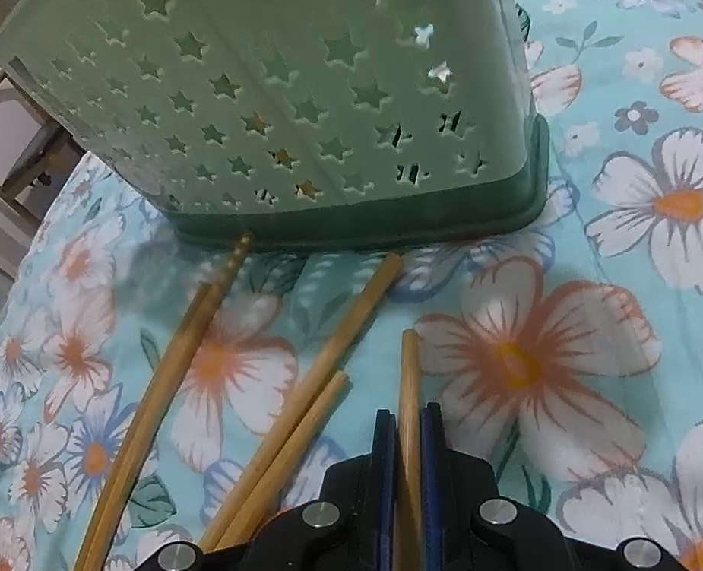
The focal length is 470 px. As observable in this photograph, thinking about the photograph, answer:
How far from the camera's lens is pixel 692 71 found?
135 mm

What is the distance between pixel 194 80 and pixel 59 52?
0.172ft

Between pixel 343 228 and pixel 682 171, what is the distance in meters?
0.120

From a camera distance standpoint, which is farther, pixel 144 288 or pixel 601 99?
pixel 144 288

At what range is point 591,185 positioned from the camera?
14.0 cm

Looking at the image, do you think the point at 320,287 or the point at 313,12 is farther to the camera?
the point at 320,287

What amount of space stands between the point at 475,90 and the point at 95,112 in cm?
13.0

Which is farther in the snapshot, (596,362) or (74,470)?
(74,470)

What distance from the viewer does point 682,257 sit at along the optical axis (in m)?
0.109

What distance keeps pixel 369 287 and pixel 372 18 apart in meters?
0.083

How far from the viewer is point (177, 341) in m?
0.178

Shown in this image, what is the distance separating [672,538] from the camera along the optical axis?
75mm

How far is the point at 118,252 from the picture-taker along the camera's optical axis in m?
0.237

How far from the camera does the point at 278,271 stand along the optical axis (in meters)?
0.178

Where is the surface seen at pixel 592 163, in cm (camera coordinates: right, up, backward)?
(8.3, 4.4, -14.4)

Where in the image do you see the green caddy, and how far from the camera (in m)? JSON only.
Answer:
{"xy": [288, 58], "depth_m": 0.108}

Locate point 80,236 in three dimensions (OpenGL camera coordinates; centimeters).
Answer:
(-18.3, 3.4, -27.6)

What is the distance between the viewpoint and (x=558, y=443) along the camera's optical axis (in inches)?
4.01
